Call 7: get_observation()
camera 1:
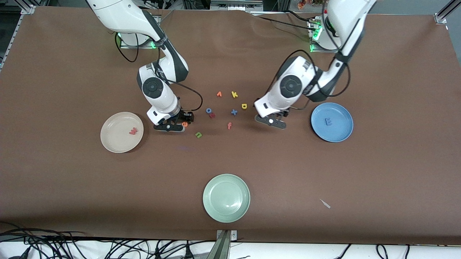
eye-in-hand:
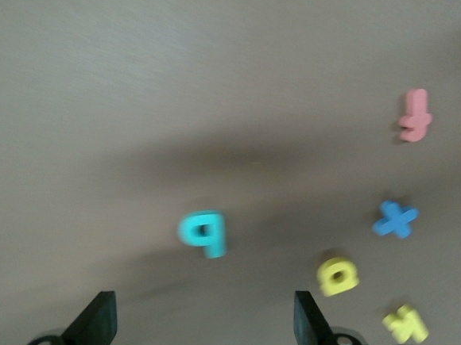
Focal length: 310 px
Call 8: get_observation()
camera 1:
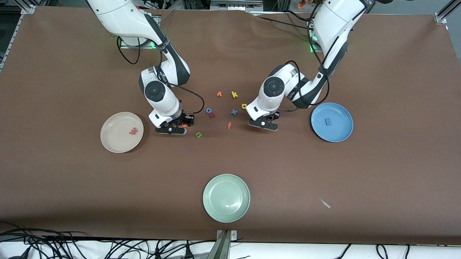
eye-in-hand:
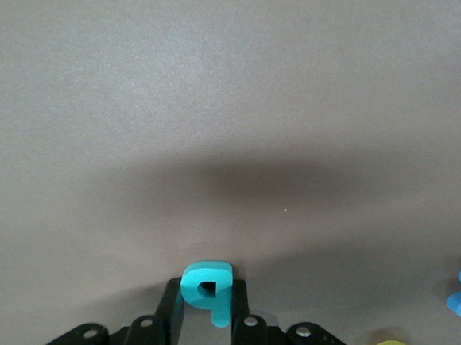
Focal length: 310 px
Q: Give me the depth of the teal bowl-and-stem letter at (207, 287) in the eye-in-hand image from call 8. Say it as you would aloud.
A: fifteen centimetres
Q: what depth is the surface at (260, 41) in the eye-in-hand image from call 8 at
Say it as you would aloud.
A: fourteen centimetres
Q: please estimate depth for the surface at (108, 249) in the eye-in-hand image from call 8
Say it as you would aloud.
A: fifteen centimetres
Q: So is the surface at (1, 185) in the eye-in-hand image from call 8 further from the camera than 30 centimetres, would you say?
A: nope
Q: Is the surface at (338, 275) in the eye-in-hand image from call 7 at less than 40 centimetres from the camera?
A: yep
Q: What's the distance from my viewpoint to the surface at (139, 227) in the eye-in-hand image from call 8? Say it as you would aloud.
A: fifteen centimetres
